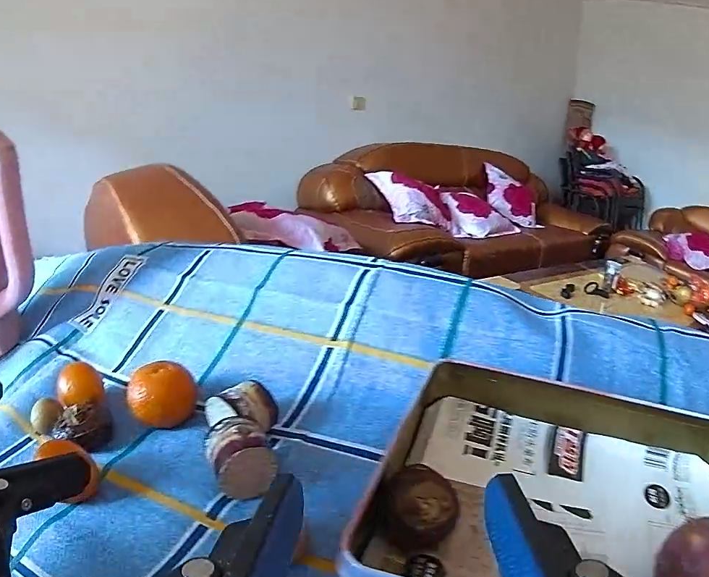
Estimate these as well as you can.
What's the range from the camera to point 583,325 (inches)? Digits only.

11.4

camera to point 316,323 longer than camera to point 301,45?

No

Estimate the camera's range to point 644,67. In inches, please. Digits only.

124.3

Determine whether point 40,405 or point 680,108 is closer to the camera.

point 40,405

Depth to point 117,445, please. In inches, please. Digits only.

9.2

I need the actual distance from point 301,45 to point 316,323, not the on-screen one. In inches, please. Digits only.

97.2

